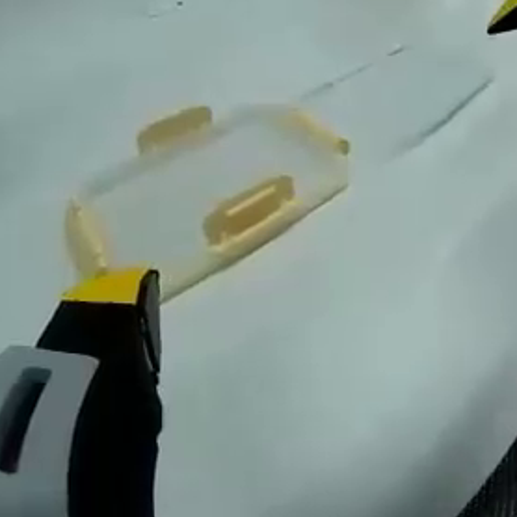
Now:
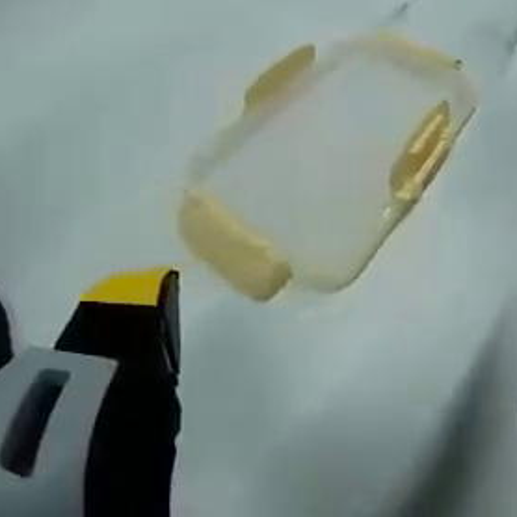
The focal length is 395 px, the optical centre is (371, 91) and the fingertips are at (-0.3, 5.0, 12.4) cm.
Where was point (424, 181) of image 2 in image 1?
[252, 243]
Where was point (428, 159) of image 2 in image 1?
[257, 224]
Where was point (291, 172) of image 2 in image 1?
[155, 208]
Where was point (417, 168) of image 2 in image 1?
[240, 229]
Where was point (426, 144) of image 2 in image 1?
[250, 210]
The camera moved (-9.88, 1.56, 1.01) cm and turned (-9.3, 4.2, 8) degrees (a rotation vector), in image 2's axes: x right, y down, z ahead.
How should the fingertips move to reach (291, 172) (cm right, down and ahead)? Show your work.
Match in image 1: (155, 208)
Lens distortion: too large to triangulate
Depth by eye ≈ 20.6 cm
Right of the camera = (x - centre x) * depth / focal length = (291 - 371) * 20.6 / 395 = -4.2 cm
Down from the camera = (y - centre y) * depth / focal length = (172 - 91) * 20.6 / 395 = 4.2 cm
From the fingertips = (right, down, depth) - fingertips = (-4.2, 4.2, 20.6) - (-0.3, 5.0, 12.4) = (-3.9, -0.8, 8.2) cm
Between the fingers? no
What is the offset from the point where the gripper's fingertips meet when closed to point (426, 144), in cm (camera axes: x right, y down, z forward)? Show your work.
Match in image 1: (250, 210)
Lens distortion: noticeable, but triangulation still works here
Corrected for the turn = (250, 210) rotated by (9.3, -4.2, -8) degrees = (236, 162)
Shift in x = 236 - 426 = -190 px
Pixels from centre = 236 - 371 = -135 px
Depth = (focal length * move right - pixels from centre * move ahead) / shift = (395 * (-9.88) - (-135) * 1.01) / (-190) = (-3902.6 - (-136.35)) / (-190) = -3766.25 / (-190) = 19.8 cm
Right of the camera = (x - centre x) * depth / focal length = (426 - 371) * 19.8 / 395 = 2.8 cm
Down from the camera = (y - centre y) * depth / focal length = (144 - 91) * 19.8 / 395 = 2.7 cm
From the fingertips = (right, down, depth) - fingertips = (2.8, 2.7, 19.8) - (-0.3, 5.0, 12.4) = (3.1, -2.3, 7.4) cm
Between the fingers? no
